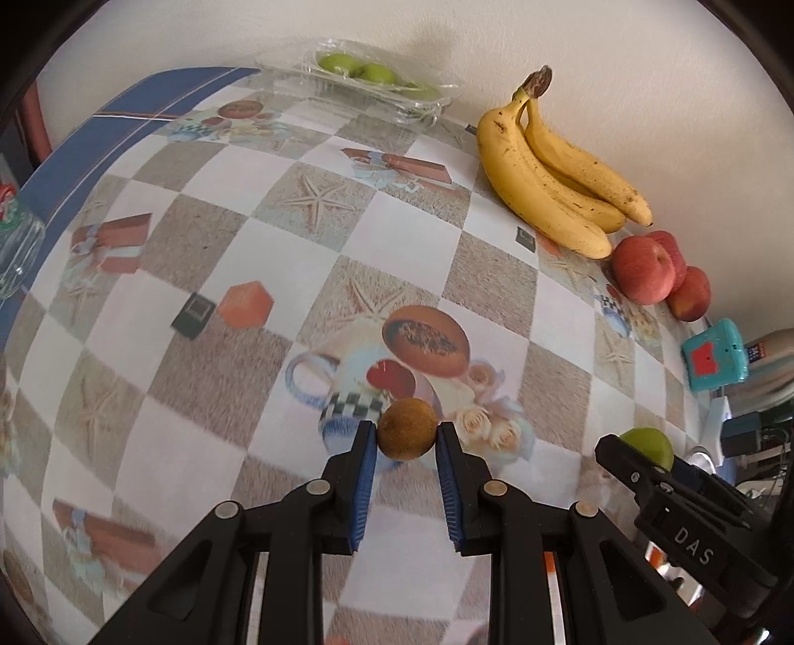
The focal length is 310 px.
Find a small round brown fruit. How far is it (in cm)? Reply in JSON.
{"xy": [406, 426], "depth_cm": 11.1}
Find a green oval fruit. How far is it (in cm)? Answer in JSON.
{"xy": [651, 442], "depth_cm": 13.4}
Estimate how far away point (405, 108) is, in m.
0.18
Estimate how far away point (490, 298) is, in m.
0.19
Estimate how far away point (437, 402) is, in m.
0.16
